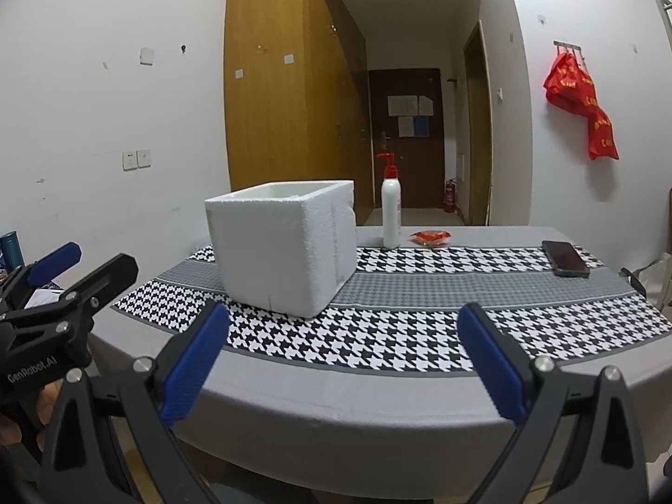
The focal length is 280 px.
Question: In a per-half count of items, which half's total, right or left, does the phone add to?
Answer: right

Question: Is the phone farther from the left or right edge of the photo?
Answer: left

